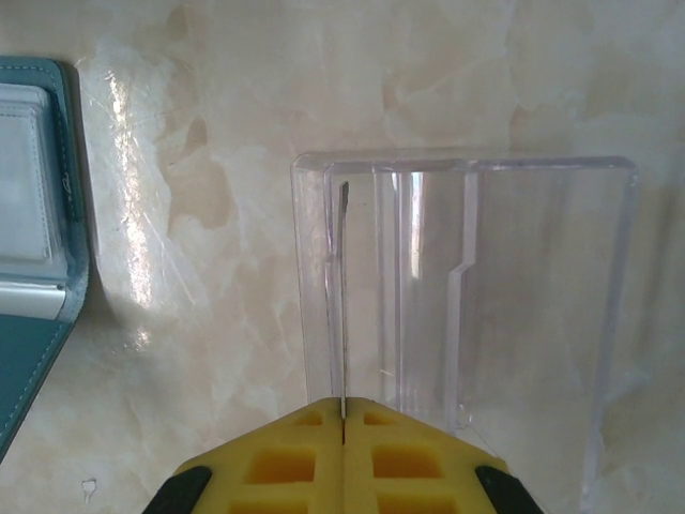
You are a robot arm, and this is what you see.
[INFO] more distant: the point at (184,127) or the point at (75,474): the point at (75,474)
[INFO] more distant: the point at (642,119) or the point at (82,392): the point at (82,392)
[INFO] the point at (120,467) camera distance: 196 mm
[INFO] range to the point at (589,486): 180 mm
